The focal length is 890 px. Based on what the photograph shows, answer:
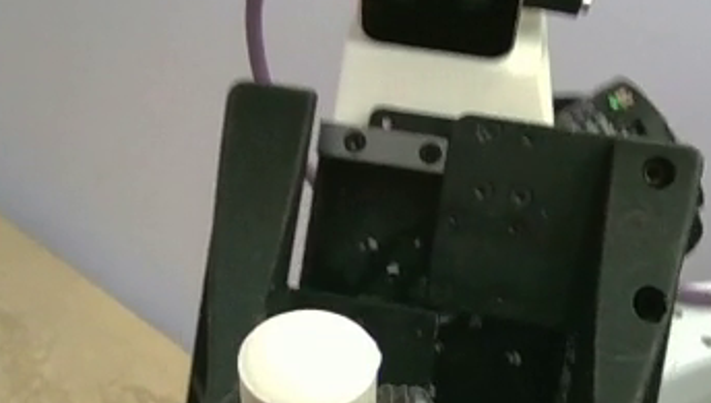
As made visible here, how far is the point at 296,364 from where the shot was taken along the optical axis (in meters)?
0.11

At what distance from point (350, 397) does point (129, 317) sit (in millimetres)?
693

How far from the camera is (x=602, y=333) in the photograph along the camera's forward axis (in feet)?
0.63

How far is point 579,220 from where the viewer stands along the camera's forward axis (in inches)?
8.72

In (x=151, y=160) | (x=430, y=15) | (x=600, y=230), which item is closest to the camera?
(x=600, y=230)

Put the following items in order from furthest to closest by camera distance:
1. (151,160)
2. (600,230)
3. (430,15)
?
(151,160)
(430,15)
(600,230)

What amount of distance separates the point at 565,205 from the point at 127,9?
0.60 meters

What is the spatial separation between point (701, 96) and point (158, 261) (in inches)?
19.13

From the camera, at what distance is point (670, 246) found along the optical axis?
0.20 metres

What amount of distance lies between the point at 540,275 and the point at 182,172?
593 mm

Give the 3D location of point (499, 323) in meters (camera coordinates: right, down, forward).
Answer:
(0.038, 0.032, 0.232)

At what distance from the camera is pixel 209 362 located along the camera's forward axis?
0.19 meters

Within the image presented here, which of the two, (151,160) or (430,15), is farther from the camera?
(151,160)

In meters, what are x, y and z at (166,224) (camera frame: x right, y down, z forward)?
(-0.168, 0.021, 0.796)

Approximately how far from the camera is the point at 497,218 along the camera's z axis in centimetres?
22.5

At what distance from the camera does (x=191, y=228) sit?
794 mm

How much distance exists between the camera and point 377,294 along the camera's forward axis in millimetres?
237

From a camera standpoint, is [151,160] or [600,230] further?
[151,160]

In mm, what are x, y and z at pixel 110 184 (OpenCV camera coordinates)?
(-215, -14, 791)

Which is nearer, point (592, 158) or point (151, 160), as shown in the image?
point (592, 158)

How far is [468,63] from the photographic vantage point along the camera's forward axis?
24.0 centimetres

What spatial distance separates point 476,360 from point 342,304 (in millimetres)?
41

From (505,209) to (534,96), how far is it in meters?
0.03
